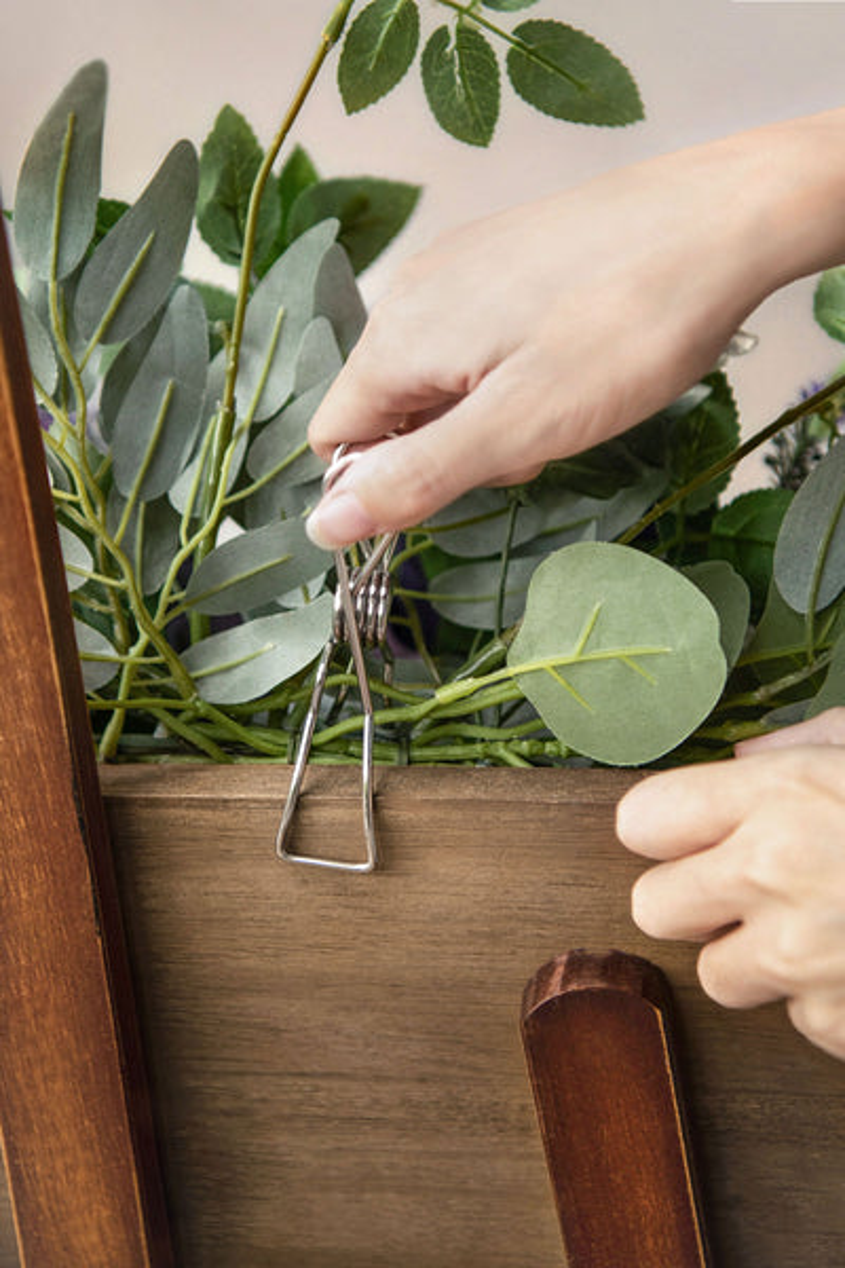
[INFO] the silver binder clip seen at <358, 635> span (metres): 0.110
[INFO] the green leaf seen at <617, 654> width across (metres): 0.060
[INFO] the green leaf seen at <617, 654> distance from the silver binder clip seen at <358, 635> (metres): 0.069
